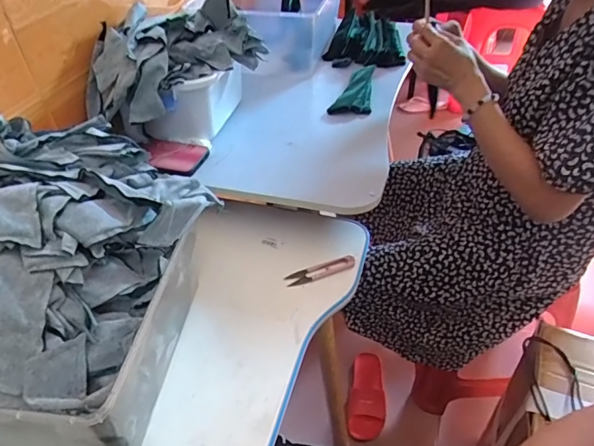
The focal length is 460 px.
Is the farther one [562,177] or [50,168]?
[562,177]

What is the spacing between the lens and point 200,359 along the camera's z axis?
550 mm

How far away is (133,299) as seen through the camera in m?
0.49

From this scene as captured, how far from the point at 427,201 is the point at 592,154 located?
0.45m

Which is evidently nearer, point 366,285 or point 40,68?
point 40,68

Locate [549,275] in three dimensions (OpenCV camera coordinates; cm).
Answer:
(48.3, 10.0, 88.8)

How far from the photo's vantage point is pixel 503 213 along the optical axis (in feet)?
2.89

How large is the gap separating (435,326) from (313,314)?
487mm

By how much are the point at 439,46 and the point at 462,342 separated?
62.6cm

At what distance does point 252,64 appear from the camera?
2.776ft

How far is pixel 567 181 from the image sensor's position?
66.0 centimetres

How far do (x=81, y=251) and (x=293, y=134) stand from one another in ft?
1.61

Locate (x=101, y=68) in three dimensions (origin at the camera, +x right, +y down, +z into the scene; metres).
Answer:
(-0.304, -0.240, 0.712)

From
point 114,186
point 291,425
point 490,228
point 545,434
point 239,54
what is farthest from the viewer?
point 291,425

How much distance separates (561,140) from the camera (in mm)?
676

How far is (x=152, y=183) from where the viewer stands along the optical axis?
55.3 centimetres

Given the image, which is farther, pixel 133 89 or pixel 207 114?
pixel 207 114

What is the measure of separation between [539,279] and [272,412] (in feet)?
2.08

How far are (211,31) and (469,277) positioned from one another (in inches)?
25.84

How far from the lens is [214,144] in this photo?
79.8 cm

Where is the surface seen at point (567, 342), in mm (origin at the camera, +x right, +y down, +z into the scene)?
(476, 210, 816)

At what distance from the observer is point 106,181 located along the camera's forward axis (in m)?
0.49

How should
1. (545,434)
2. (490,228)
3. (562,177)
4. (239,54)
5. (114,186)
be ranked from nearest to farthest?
(545,434), (114,186), (562,177), (239,54), (490,228)
